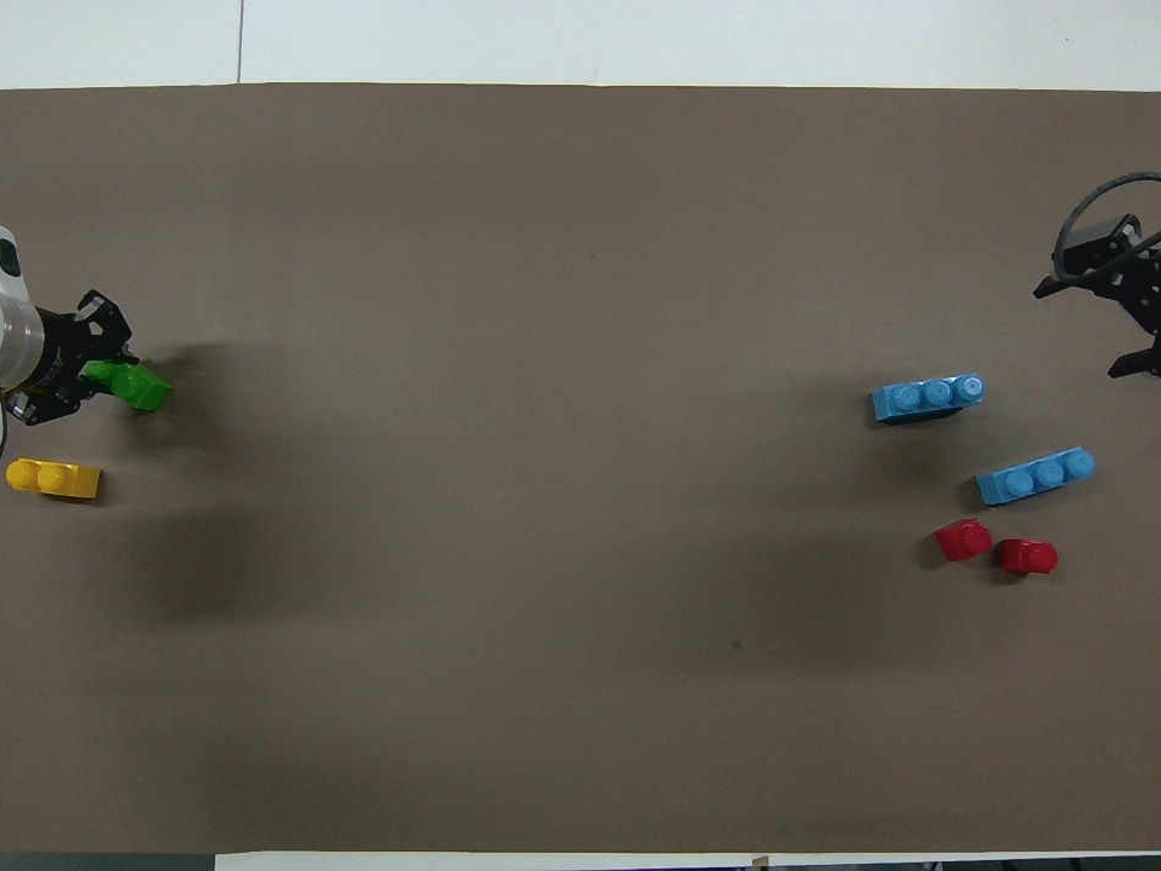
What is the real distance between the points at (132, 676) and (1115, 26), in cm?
124.8
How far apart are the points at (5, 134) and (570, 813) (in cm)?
92.9
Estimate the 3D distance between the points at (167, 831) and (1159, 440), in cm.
106.9
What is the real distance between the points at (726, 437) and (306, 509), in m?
0.437
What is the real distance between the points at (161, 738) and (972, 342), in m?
0.915
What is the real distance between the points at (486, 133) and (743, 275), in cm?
31.4
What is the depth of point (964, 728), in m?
0.820
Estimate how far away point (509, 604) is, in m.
0.840
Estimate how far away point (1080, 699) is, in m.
0.828
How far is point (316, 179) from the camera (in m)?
0.888
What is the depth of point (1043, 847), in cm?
81.2
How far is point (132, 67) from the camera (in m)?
0.909
